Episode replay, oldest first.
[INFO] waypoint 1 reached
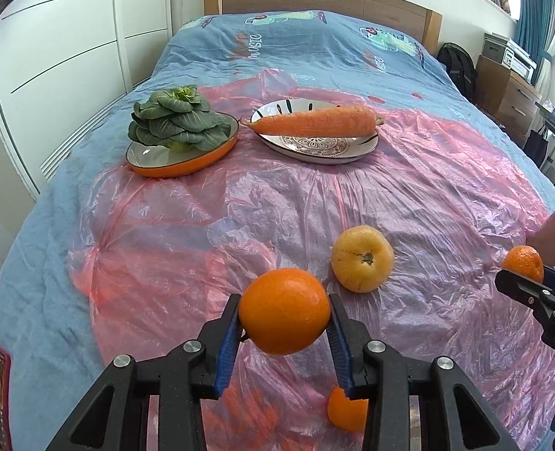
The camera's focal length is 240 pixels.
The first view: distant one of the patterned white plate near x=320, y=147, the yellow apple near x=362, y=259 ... the patterned white plate
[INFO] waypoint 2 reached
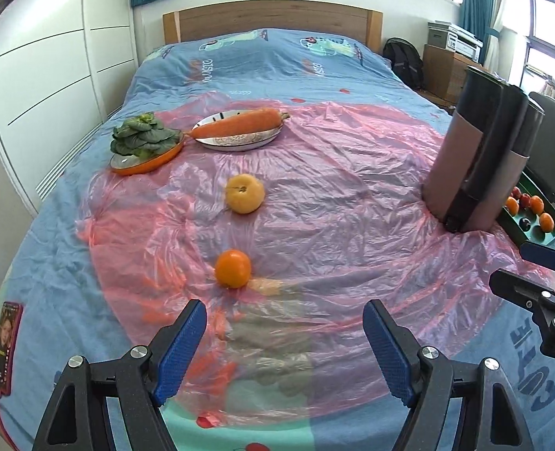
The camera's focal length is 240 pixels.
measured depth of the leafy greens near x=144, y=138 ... 39 centimetres
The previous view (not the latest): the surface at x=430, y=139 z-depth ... 37 centimetres
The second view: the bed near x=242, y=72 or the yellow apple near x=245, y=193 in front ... the yellow apple
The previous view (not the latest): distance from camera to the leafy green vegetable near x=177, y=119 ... 27 centimetres
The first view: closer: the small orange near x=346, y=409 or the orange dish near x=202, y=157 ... the small orange
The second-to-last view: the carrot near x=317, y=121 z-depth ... 30 centimetres
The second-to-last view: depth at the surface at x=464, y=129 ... 41 centimetres
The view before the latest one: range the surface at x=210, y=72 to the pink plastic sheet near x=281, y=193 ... 62 centimetres
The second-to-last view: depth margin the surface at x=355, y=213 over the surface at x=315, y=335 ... 14 centimetres
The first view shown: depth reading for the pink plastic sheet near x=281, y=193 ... 24 centimetres
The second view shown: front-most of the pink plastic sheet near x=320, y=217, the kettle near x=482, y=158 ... the kettle
